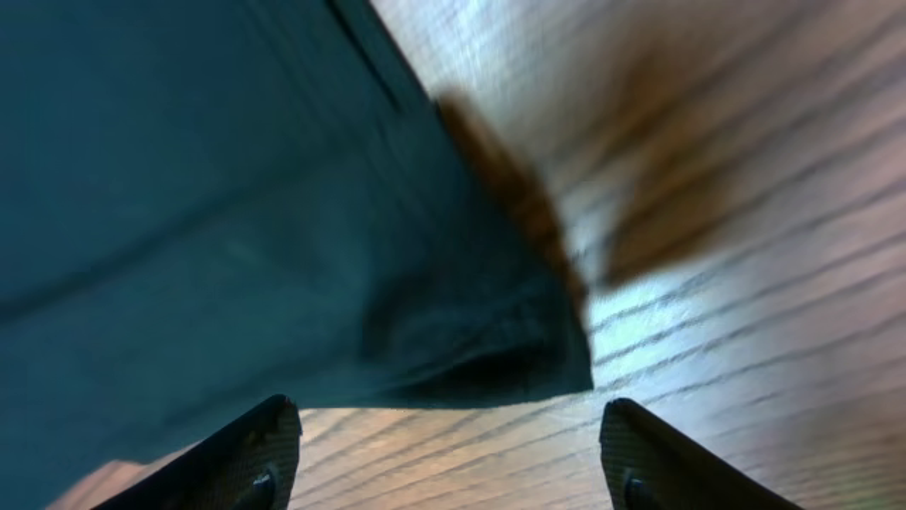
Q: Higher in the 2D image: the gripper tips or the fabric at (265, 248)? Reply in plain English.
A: The fabric at (265, 248) is higher in the 2D image.
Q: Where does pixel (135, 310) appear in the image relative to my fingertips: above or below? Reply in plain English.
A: In the image, pixel (135, 310) is above the fingertips.
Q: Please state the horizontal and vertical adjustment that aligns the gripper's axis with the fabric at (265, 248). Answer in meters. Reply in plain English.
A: Depth aside, aligning with the fabric at (265, 248) needs a move of 0.053 meters left and 0.017 meters up.
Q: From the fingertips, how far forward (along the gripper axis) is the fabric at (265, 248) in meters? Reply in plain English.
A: Only counting the approach direction, the fabric at (265, 248) is forward of the fingertip plane by 0.049 meters.
